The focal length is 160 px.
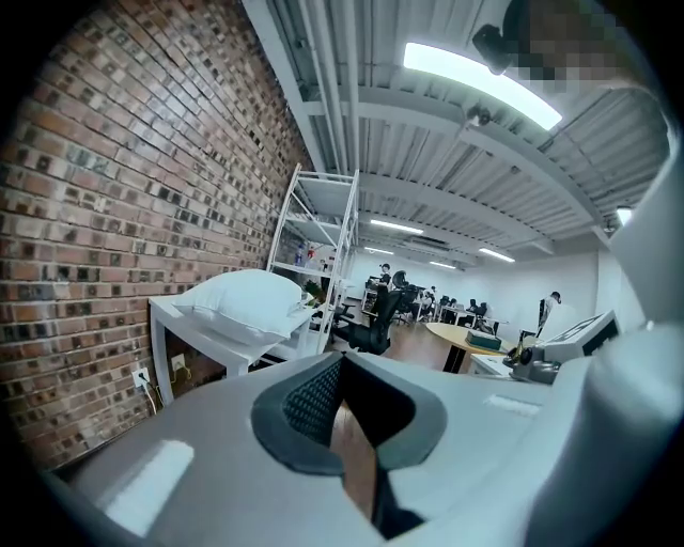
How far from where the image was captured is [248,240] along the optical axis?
1.102m

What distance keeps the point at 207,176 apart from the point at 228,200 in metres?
0.200

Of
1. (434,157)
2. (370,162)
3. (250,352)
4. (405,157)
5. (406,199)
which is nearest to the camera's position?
(250,352)

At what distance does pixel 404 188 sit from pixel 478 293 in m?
3.874

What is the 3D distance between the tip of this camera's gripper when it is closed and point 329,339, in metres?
2.499

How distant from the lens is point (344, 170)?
2.113 metres

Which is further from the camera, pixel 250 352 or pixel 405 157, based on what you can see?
pixel 405 157

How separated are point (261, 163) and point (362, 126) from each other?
1536 millimetres

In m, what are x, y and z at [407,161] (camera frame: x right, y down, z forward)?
(1.035, -1.731, 2.108)

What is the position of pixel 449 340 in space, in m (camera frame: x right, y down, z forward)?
(0.820, 0.510, 1.036)

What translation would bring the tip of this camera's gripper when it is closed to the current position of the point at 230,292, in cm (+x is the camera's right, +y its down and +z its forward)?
(-34.3, 0.5, 32.1)

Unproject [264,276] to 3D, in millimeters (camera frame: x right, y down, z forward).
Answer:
(-338, 14, 673)

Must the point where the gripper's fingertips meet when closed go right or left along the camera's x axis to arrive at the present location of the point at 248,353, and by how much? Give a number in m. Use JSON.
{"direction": "left", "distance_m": 0.277}

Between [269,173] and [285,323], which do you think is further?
[269,173]

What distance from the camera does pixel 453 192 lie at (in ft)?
8.020

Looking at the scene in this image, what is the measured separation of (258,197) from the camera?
1.074m

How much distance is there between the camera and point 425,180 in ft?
7.830

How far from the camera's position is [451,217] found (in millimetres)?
3216

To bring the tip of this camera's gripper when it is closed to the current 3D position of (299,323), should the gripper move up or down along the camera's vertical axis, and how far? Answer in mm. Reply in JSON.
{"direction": "down", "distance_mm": 211}

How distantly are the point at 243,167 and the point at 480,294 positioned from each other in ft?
19.183

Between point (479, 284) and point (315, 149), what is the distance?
531.9 centimetres

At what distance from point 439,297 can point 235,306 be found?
4953 mm

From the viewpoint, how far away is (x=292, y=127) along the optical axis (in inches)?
45.28

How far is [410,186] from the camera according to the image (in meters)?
2.576

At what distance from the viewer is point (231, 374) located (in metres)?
0.392

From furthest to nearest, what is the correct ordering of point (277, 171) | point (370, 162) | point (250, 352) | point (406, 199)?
point (406, 199), point (370, 162), point (277, 171), point (250, 352)

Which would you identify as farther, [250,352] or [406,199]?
[406,199]
